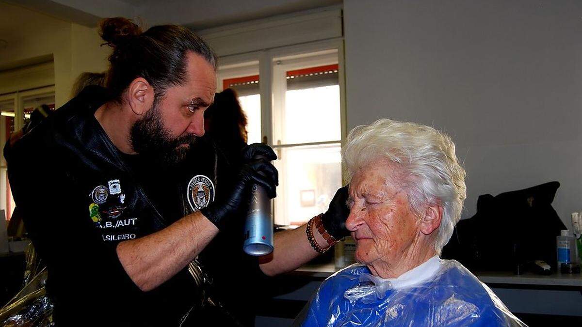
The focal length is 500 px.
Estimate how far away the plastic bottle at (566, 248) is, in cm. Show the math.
Opposite edges: (564, 229), (569, 273)
Physical size ~ 24.7 cm
Size in pixels = sqrt((569 - 564)**2 + (273 - 229)**2) = 44 px
Distance = focal length * physical size / size in pixels = 500 * 24.7 / 44 = 280.7 cm
